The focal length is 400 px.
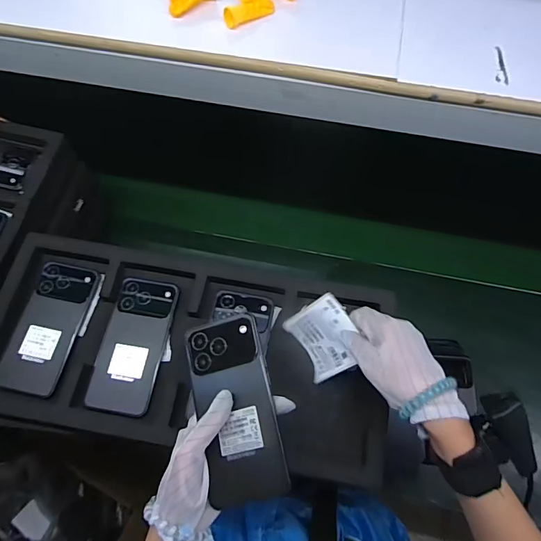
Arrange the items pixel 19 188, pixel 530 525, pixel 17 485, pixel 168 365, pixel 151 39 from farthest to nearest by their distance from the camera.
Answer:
pixel 151 39, pixel 17 485, pixel 19 188, pixel 168 365, pixel 530 525

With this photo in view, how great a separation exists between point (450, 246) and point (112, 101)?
0.718 metres

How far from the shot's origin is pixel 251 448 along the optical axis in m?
0.362

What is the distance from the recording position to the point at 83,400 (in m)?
0.466

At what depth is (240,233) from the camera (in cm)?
93.7

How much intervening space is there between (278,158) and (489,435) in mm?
704

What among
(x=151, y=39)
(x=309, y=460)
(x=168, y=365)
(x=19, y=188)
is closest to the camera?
(x=309, y=460)

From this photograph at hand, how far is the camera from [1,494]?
863 mm

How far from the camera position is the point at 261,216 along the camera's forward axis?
93.4cm

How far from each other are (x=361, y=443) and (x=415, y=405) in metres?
0.123

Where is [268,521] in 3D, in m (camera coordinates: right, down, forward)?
(-0.003, 0.321, 0.518)

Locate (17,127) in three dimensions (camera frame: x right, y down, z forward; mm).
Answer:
(-394, -223, 631)

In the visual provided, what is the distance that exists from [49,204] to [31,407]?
0.325m

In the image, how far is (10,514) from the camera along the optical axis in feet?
2.849

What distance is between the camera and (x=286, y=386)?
47.0 centimetres

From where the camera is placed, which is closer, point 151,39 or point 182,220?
point 182,220

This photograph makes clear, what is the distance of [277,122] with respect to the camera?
878 millimetres

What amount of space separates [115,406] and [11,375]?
13.3 cm

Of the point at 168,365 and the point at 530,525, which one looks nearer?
the point at 530,525

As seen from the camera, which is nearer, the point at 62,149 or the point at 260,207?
the point at 62,149

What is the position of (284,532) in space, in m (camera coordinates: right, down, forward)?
(0.017, 0.319, 0.493)

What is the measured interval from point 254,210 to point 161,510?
677 millimetres

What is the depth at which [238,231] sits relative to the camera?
0.936 metres
